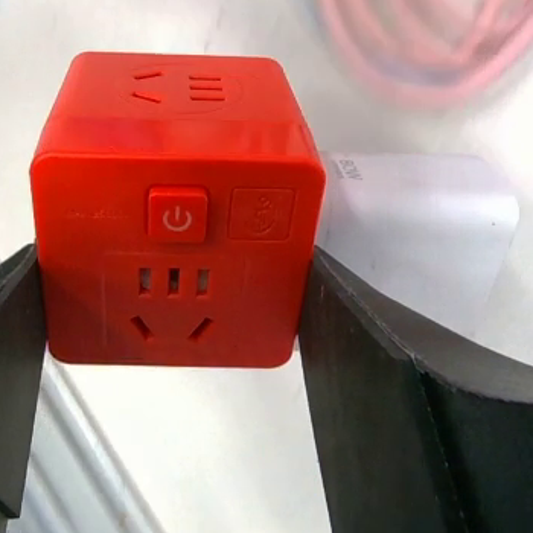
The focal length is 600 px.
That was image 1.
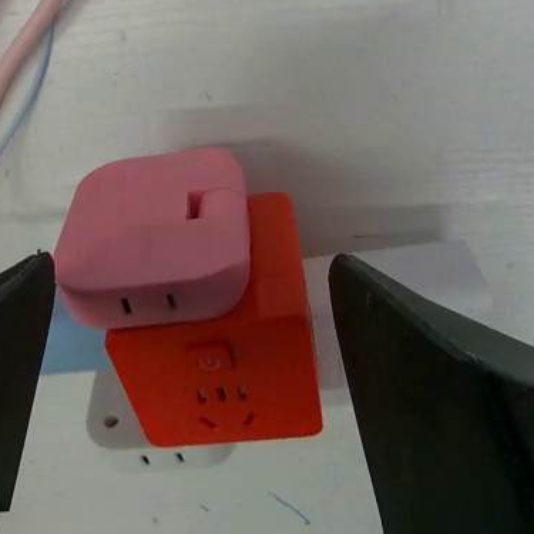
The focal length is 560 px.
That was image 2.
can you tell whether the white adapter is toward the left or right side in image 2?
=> Left
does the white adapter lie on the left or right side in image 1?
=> Right
